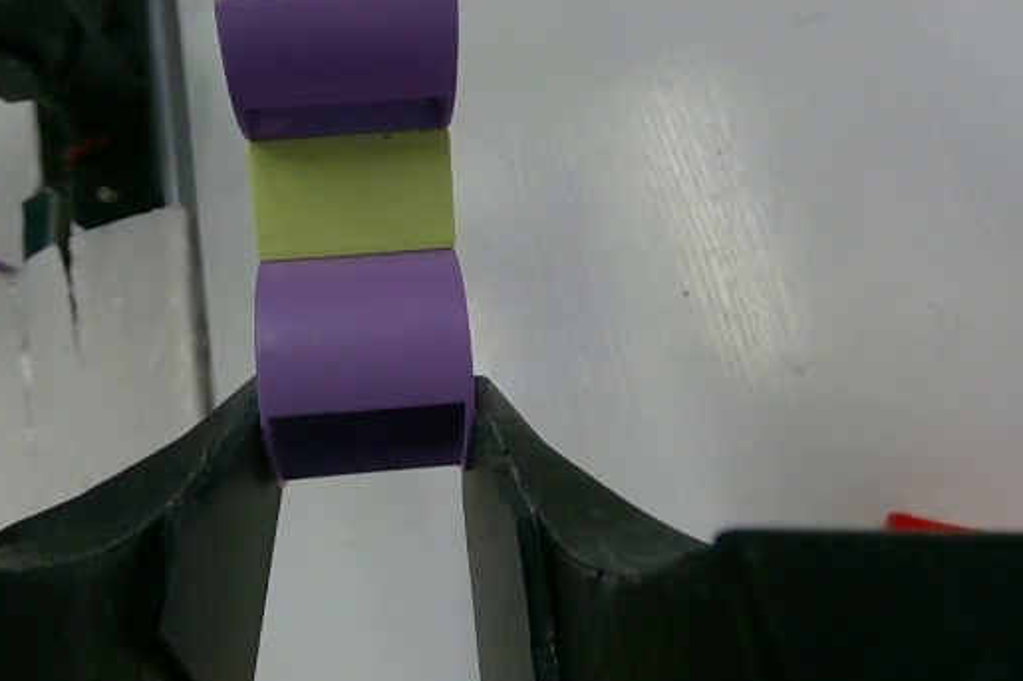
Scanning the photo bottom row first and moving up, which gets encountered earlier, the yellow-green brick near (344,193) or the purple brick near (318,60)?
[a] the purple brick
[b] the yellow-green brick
[b] the yellow-green brick
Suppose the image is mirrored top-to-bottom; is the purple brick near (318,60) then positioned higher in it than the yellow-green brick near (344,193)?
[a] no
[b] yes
[a] no
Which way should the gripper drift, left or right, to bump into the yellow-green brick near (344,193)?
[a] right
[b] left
[b] left
